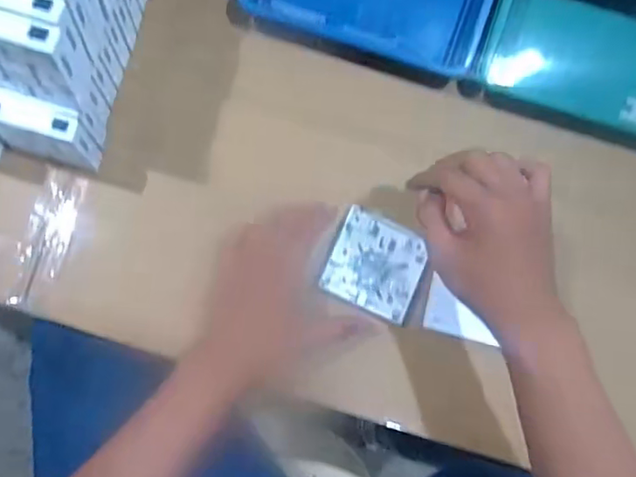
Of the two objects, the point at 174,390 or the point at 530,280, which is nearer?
the point at 530,280

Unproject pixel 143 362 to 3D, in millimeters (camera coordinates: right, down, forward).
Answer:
(-175, 125, 556)

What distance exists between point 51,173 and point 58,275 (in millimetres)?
100

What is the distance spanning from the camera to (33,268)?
1.715 feet

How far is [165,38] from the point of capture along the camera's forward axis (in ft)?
1.859

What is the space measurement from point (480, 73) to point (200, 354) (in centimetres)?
38.4

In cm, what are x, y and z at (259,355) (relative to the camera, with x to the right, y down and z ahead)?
(-5.3, 10.4, 50.0)

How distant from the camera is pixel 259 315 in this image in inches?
20.08

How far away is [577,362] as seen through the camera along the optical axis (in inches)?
16.02

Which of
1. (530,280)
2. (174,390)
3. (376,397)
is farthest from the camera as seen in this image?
(376,397)

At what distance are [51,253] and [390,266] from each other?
1.073 ft

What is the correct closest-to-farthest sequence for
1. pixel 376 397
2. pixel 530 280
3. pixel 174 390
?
pixel 530 280 → pixel 174 390 → pixel 376 397

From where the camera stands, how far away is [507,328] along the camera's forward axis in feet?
1.409

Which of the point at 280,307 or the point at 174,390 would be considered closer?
the point at 174,390

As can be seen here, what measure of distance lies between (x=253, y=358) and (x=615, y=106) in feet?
1.495

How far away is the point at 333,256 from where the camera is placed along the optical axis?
54.0 cm

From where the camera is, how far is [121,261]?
0.554 meters

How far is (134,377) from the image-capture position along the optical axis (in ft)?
1.811

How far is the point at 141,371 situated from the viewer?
55.5cm

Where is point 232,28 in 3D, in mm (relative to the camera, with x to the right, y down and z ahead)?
(-87, -215, 572)

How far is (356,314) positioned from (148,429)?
208 millimetres

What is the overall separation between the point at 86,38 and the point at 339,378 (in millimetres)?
357
